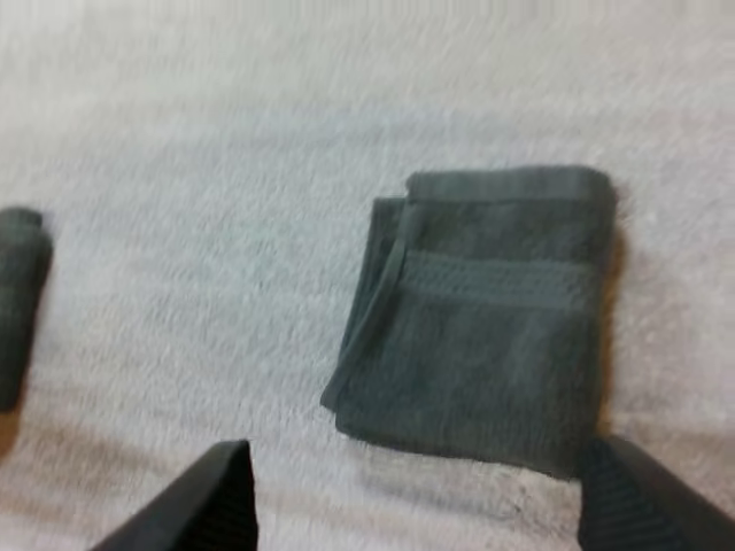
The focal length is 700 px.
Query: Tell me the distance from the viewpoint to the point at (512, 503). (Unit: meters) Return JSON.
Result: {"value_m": 0.356}
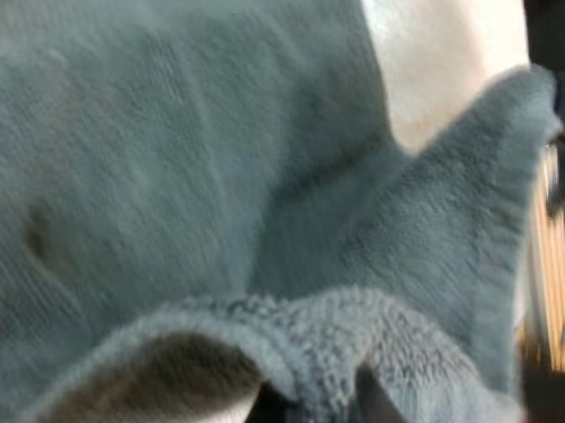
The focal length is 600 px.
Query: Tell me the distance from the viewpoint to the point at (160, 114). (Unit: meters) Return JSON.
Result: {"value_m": 0.180}
